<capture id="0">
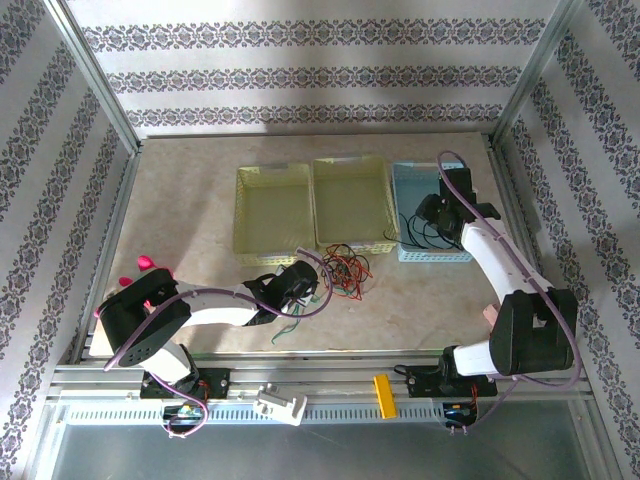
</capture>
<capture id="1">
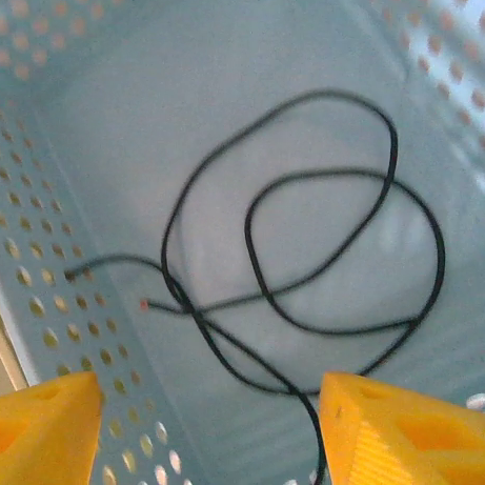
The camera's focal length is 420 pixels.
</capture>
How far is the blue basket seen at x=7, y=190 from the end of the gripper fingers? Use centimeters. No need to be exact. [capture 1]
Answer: 16
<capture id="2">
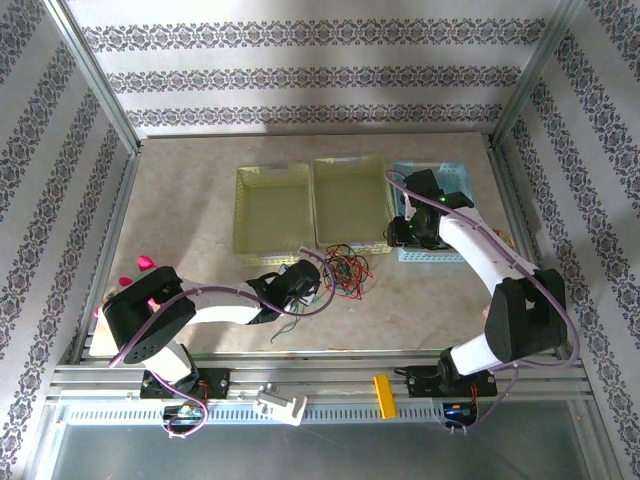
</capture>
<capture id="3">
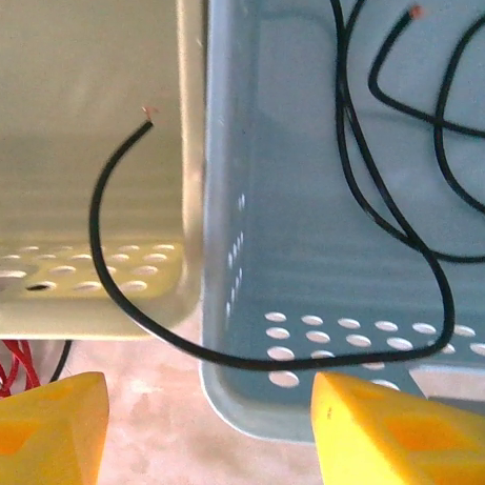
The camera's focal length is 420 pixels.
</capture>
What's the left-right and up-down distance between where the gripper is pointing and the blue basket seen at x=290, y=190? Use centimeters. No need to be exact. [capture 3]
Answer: 4 to the right, then 1 up
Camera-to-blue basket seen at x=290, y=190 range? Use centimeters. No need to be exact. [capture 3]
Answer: 18
